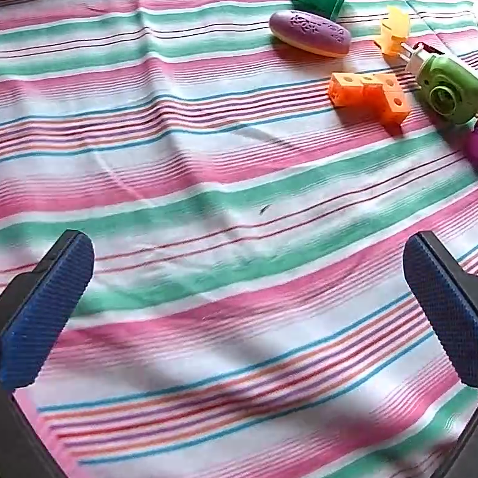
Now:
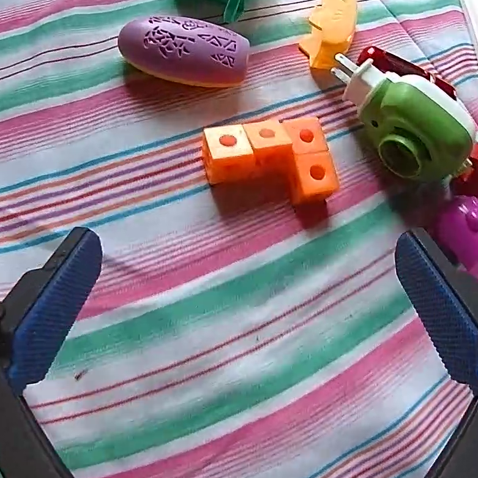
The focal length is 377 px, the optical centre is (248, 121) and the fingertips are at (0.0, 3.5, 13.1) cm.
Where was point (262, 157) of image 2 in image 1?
[366, 90]
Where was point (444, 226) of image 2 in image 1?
[472, 145]
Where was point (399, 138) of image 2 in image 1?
[443, 87]
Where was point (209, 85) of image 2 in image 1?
[327, 54]
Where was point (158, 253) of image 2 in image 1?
[309, 139]
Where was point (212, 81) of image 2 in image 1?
[331, 51]
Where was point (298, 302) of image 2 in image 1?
[392, 175]
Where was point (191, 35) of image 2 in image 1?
[318, 22]
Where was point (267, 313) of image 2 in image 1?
[375, 179]
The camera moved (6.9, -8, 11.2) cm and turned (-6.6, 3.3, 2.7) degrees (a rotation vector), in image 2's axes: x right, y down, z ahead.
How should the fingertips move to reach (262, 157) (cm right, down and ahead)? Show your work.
Same point in image 1: (366, 90)
Lens distortion: small
Without the rotation = (366, 90) rotated by (6.6, -3.3, -2.7) degrees = (342, 41)
Parallax in y = 41 - 157 = -116 px
Pixels from centre = 41 - 121 = -80 px
Depth = (focal length × move down - pixels from centre × move ahead) / parallax = (377 × (-8) - (-80) × 11.2) / (-116) = (-3016 - (-896)) / (-116) = -2120 / (-116) = 18.3 cm
Right of the camera = (x - centre x) × depth / focal length = (262 - 248) × 18.3 / 377 = 0.7 cm
Down from the camera = (y - centre y) × depth / focal length = (157 - 121) × 18.3 / 377 = 1.7 cm
From the fingertips = (right, down, depth) - fingertips = (0.7, 1.7, 18.3) - (0.0, 3.5, 13.1) = (0.7, -1.8, 5.2) cm
Would the fingertips close on that exact spot? no
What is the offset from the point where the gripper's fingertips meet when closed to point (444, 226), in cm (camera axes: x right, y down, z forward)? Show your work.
Same point in image 1: (472, 145)
Lens distortion: too large to triangulate
Estimated depth ≈ 17.7 cm
Right of the camera ≈ 10.6 cm
Down from the camera ≈ 5.6 cm
From the fingertips = (right, down, depth) - fingertips = (10.6, 5.6, 17.7) - (0.0, 3.5, 13.1) = (10.6, 2.1, 4.6) cm
Would the fingertips close on that exact spot? no
